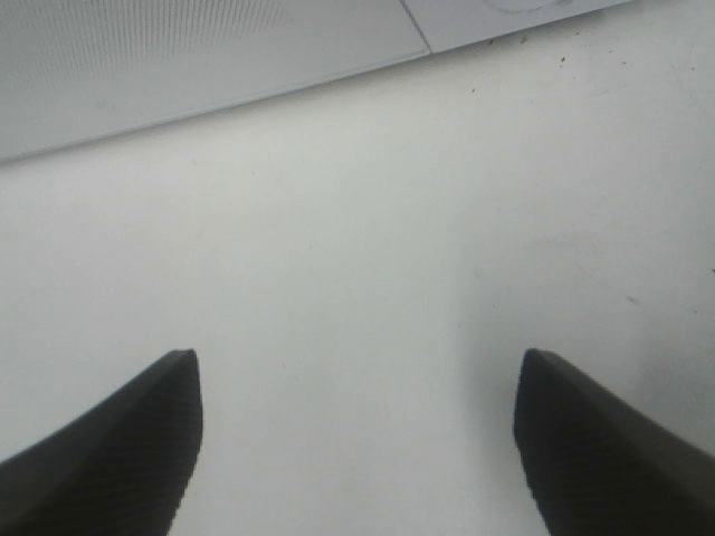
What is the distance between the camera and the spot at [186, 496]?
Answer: 259 millimeters
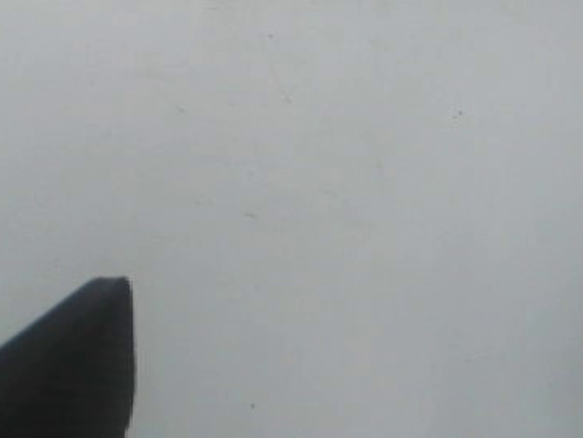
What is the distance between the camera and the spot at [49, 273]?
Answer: 408 millimeters
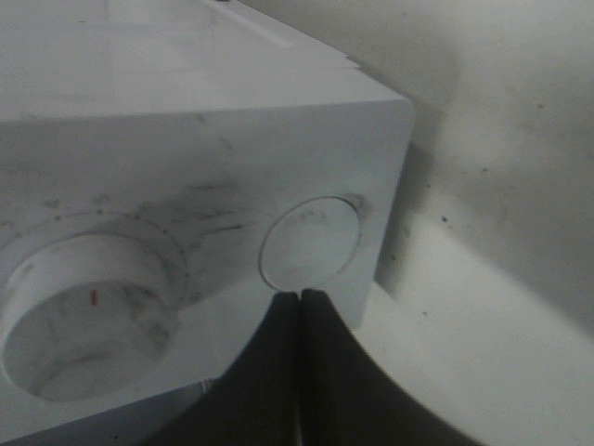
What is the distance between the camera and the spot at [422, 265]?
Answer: 170 millimeters
